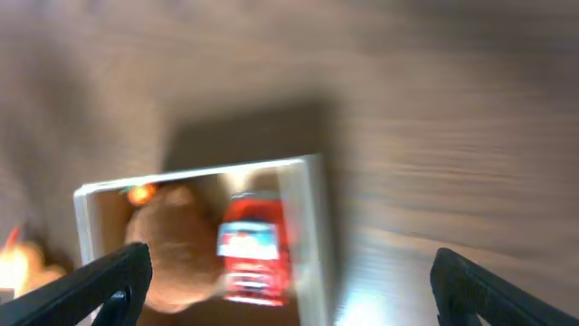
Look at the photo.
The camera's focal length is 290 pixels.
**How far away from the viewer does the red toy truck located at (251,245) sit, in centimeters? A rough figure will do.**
24 centimeters

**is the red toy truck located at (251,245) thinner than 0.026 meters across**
No

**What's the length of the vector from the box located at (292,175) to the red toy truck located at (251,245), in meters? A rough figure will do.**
0.09 meters

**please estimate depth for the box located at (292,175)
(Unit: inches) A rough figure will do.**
12 inches

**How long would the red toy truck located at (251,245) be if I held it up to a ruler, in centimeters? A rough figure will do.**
10 centimeters

